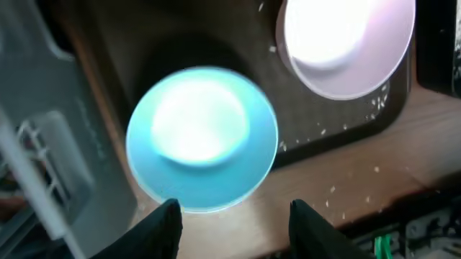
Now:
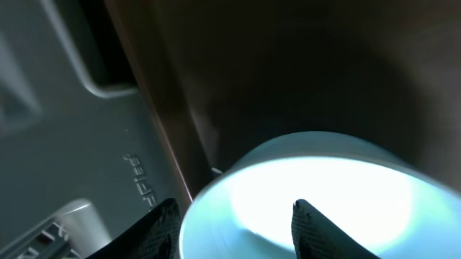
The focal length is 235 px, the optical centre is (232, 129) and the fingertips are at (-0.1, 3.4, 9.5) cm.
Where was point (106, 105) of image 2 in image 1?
[58, 62]
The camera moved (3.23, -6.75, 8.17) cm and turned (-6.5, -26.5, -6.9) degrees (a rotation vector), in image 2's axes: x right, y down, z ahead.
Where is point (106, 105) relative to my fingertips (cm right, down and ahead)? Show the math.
Match in image 1: (58, 62)
Lens distortion: small
With the camera's turn undone = (58, 62) rotated by (6.5, 26.5, 6.9) degrees = (196, 35)
Disparity in x = 196 - 106 = 90 px
Pixels from centre = 196 - 232 = -36 px
Depth = (focal length * move right - pixels from centre * move ahead) / disparity = (235 * 3.23 - (-36) * 8.17) / 90 = (759.05 - (-294.12)) / 90 = 1053.17 / 90 = 11.7 cm
Right of the camera = (x - centre x) * depth / focal length = (106 - 232) * 11.7 / 235 = -6.3 cm
Down from the camera = (y - centre y) * depth / focal length = (105 - 129) * 11.7 / 235 = -1.2 cm
From the fingertips = (right, down, depth) - fingertips = (-6.3, -1.2, 11.7) - (-0.1, 3.4, 9.5) = (-6.2, -4.6, 2.2) cm
If I closed now, would that point be between the fingertips? no
